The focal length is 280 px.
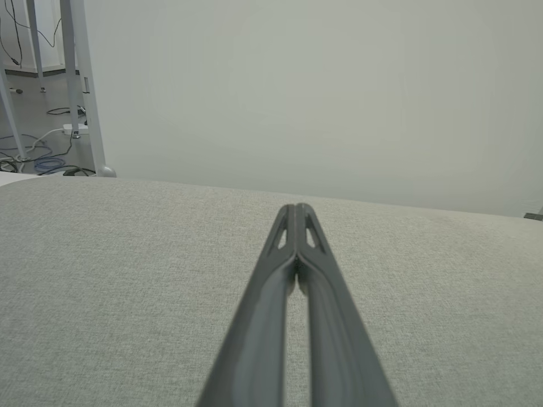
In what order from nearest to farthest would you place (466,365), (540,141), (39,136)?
(466,365)
(540,141)
(39,136)

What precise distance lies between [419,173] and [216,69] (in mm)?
545

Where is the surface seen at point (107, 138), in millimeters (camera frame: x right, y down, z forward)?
(-402, -161, 683)

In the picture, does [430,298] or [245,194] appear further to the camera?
[245,194]

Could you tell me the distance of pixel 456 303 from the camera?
0.291m

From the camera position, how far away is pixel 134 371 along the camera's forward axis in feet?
0.671

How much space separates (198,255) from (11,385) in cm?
17.0

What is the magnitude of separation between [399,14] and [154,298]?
62.7cm

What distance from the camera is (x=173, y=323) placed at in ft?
0.784

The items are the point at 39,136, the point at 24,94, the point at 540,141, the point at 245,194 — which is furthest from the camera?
the point at 24,94

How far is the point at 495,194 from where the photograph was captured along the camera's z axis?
0.698m

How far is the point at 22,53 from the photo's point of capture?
2221 mm

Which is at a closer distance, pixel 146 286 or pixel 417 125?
pixel 146 286

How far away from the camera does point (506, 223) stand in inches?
20.02

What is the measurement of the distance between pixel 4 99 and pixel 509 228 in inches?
67.61

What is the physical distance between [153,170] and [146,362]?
1.930 ft

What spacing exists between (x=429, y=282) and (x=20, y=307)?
402mm

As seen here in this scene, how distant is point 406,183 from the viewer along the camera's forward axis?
2.282 feet

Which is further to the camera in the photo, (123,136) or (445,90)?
(123,136)

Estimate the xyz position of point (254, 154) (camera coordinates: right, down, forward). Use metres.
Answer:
(-0.041, -0.123, 0.679)

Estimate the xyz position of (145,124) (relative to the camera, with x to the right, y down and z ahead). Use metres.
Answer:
(-0.298, -0.188, 0.658)

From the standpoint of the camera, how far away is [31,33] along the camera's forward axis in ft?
6.537

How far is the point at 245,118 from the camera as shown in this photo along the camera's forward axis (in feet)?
2.083
